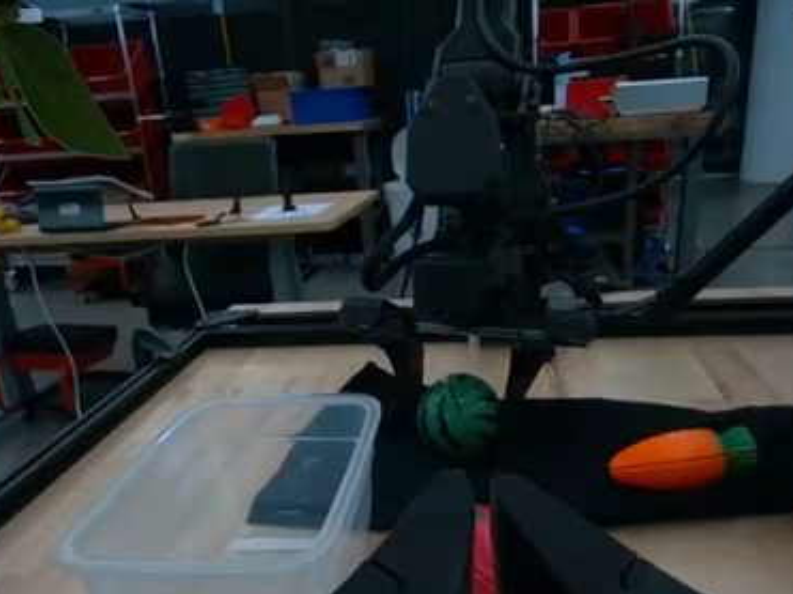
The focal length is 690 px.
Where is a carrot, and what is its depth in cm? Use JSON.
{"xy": [678, 460], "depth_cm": 44.7}
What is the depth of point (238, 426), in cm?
44.5
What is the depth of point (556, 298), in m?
0.561
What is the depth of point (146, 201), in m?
2.619
